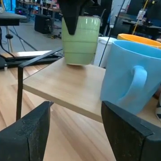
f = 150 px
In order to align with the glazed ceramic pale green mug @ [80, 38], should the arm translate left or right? That's right.
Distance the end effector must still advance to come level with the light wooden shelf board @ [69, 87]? Something like 15.8 cm.
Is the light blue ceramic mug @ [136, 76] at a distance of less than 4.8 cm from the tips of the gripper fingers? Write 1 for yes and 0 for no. 0
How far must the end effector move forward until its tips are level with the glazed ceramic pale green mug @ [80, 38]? Around 21.7 cm forward.
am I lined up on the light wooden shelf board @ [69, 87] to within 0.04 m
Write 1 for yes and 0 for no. 0
